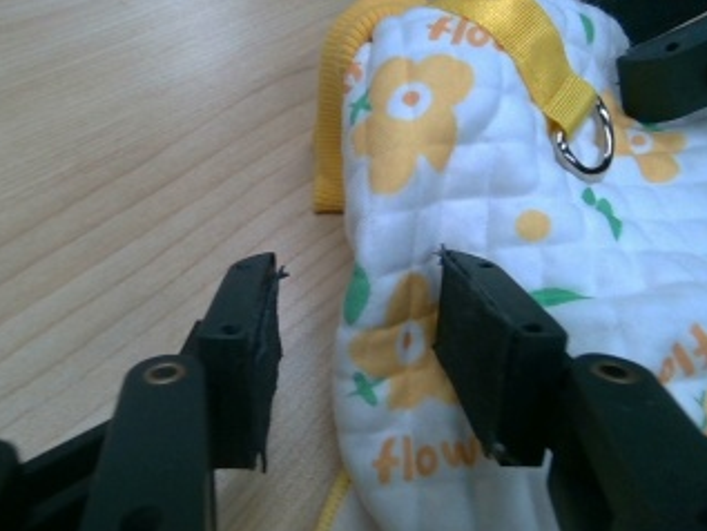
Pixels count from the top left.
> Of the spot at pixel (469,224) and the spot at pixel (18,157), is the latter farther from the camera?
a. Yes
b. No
a. Yes
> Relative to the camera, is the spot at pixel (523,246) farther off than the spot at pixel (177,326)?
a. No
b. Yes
a. No
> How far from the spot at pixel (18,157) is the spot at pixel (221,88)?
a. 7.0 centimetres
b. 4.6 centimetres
a. 7.0 centimetres
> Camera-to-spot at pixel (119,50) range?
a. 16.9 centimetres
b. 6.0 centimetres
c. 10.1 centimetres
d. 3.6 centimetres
a. 16.9 centimetres
